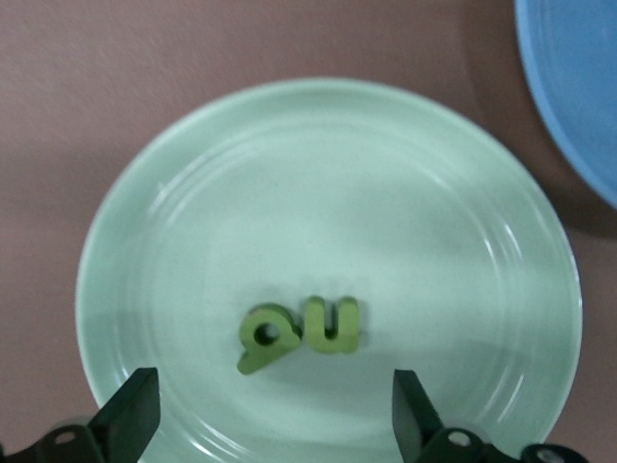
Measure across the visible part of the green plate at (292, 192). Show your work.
Real size ~ 19.1 cm
Edge pixels: (78, 286), (578, 286)
Size in the image = 578 - 78 = 500 px
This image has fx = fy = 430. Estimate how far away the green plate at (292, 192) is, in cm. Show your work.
Distance = focal length * real size / size in the image = 430 * 19.1 / 500 = 16.4 cm
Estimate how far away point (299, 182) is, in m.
0.175
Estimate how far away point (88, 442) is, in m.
0.104
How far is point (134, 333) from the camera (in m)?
0.188
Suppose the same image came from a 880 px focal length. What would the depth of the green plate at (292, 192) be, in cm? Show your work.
Distance = focal length * real size / size in the image = 880 * 19.1 / 500 = 33.6 cm
